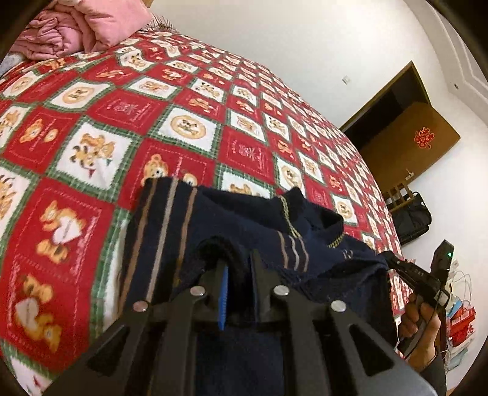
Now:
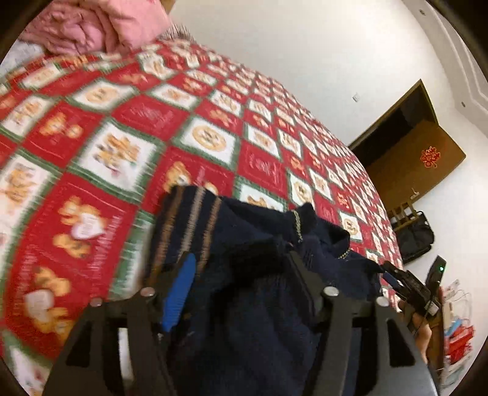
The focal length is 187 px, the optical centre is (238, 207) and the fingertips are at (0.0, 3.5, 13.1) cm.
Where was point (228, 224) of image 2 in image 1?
[208, 215]
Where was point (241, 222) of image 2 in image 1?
[223, 212]
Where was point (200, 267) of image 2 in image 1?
[179, 261]
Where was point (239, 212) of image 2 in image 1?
[221, 201]
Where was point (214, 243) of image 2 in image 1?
[190, 235]
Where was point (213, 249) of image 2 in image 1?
[189, 242]
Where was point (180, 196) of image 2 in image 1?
[154, 190]
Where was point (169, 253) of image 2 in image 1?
[145, 250]
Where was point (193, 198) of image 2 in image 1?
[168, 190]
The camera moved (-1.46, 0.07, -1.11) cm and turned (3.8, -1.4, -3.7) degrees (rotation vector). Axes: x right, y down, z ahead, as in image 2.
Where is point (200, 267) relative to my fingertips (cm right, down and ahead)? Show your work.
In image 1: (179, 261)
Lens distortion: too large to triangulate
Depth ≈ 14.2 cm
Right of the camera ≈ -3.1 cm
Down from the camera ≈ 4.8 cm
Offset = (right, down, depth) − fingertips = (-3.1, 4.8, 14.2) − (0.0, 3.5, 13.1) = (-3.1, 1.3, 1.1) cm
Is that point where the fingertips would close? maybe
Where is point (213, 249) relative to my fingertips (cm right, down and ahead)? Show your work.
In image 1: (189, 242)
Lens distortion: small
Corrected for the turn = (189, 242) rotated by (-3.8, 1.4, 3.7) degrees = (191, 252)
Parallax in x = 191 − 213 = -22 px
Pixels from centre = 191 − 238 = -47 px
Depth = (focal length × move right − pixels from centre × move ahead) ÷ parallax = (187 × (-1.46) − (-47) × (-1.11)) ÷ (-22) = (-273.02 − 52.17) ÷ (-22) = -325.19 ÷ (-22) = 14.8 cm
Right of the camera = (x − centre x) × depth ÷ focal length = (213 − 238) × 14.8 ÷ 187 = -2.0 cm
Down from the camera = (y − centre y) × depth ÷ focal length = (249 − 207) × 14.8 ÷ 187 = 3.3 cm
Offset = (right, down, depth) − fingertips = (-2.0, 3.3, 14.8) − (0.0, 3.5, 13.1) = (-2.0, -0.2, 1.7) cm
Is that point where the fingertips would close? no
